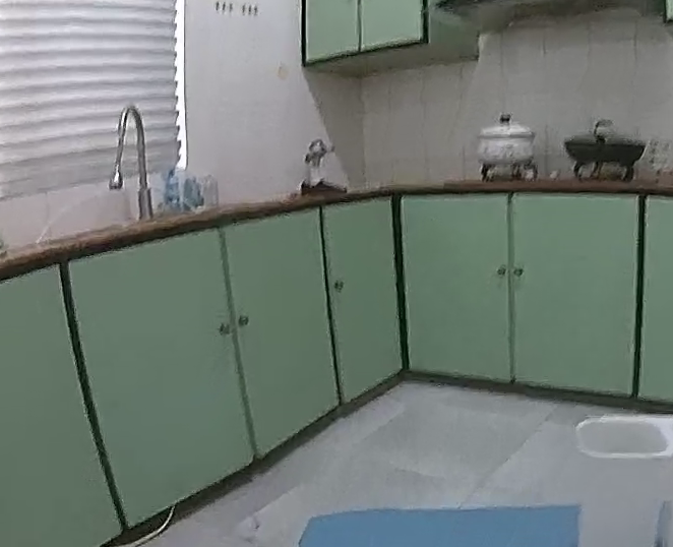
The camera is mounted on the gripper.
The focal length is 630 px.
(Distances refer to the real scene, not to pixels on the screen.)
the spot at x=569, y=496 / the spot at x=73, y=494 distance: 1285 mm
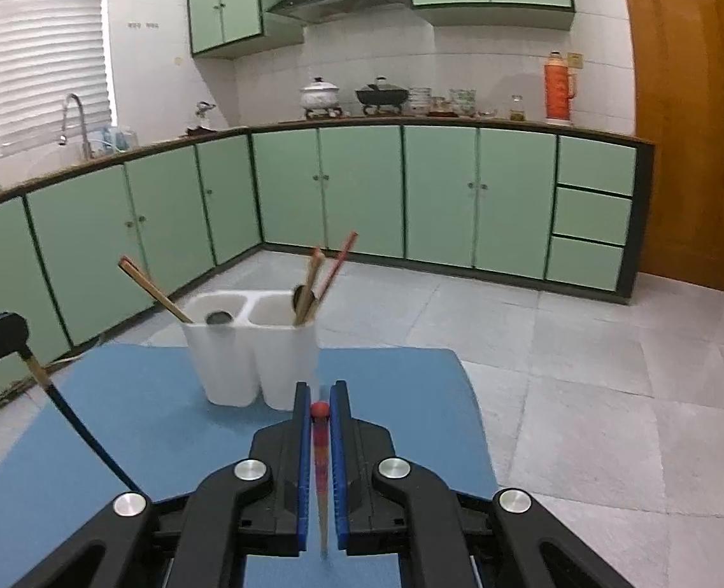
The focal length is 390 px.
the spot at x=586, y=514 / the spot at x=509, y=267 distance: 1285 mm
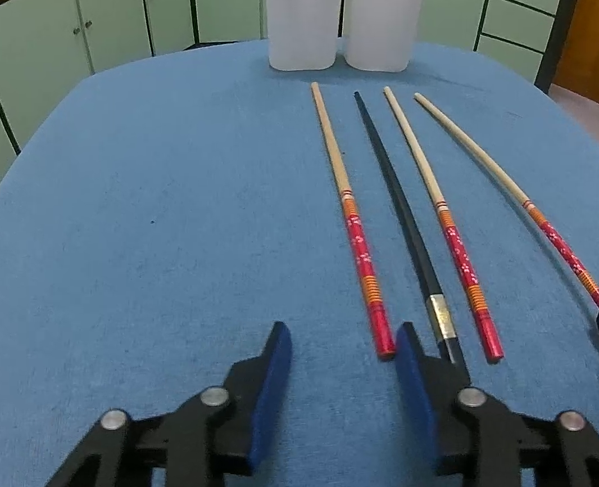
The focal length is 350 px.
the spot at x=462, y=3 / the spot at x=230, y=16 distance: 1320 mm
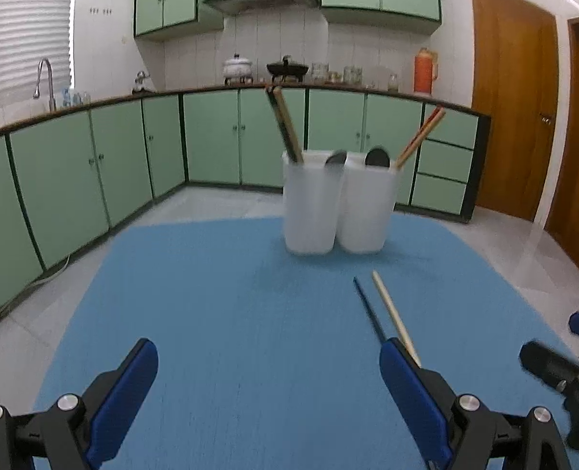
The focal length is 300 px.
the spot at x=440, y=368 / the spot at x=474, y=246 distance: 1675 mm
